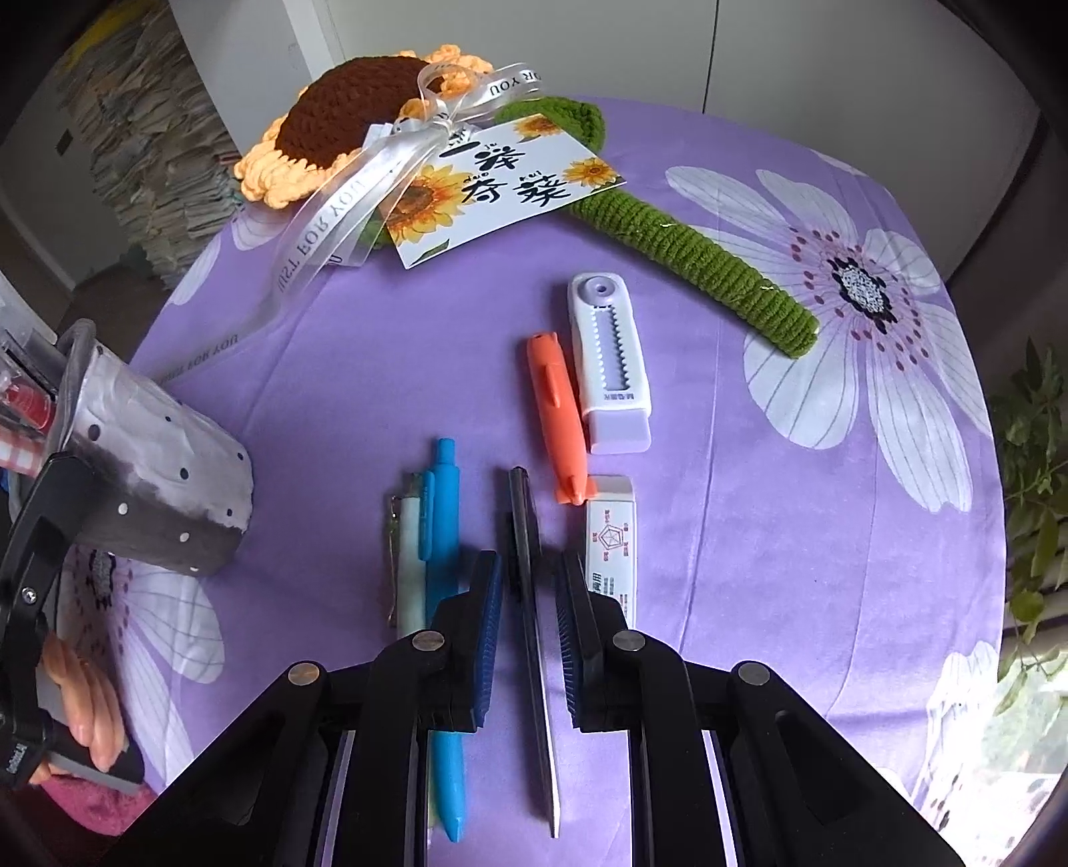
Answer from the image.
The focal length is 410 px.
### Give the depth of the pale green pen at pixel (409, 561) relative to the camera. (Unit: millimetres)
122

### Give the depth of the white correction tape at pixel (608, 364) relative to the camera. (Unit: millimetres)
140

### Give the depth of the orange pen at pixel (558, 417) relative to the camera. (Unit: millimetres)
132

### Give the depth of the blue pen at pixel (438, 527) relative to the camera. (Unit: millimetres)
125

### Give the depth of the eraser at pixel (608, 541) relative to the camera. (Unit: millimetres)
120

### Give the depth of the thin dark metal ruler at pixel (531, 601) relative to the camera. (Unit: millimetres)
121

